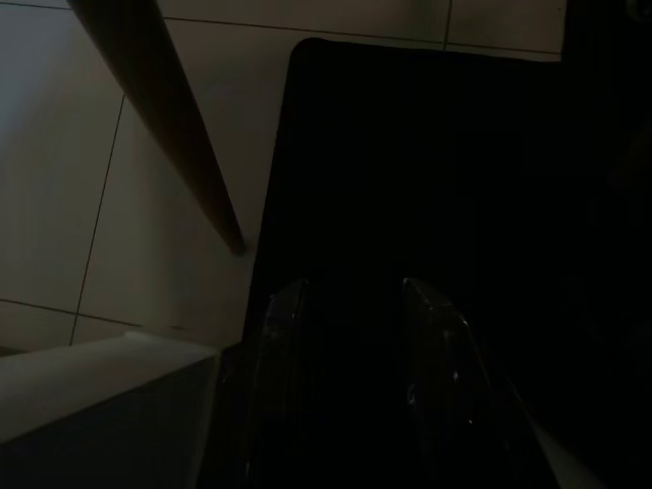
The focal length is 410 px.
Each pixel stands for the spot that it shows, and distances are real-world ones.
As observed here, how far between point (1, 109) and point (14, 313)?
404 mm

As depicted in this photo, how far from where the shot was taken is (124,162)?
75.4 cm

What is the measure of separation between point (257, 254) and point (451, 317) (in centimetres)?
63.2

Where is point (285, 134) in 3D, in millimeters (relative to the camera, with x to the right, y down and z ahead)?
(-77, -195, 730)

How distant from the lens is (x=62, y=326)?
0.71m

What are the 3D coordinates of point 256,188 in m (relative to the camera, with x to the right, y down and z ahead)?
(-0.129, -0.098, 0.727)

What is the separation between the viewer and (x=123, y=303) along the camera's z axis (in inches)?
28.07

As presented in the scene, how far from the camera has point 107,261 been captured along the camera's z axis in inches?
28.56

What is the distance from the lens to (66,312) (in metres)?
0.71

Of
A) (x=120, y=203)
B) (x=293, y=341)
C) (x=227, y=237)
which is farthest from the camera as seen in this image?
(x=120, y=203)

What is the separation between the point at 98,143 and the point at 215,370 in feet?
1.59

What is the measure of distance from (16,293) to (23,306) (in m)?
0.03

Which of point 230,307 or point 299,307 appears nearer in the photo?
point 299,307

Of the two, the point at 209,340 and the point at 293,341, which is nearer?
the point at 293,341

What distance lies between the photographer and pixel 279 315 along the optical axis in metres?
0.09

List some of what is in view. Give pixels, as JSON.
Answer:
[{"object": "dark mat", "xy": [427, 153]}, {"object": "table leg", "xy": [174, 122]}]

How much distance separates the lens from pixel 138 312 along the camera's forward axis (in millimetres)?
709

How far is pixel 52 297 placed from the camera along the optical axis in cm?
71.6
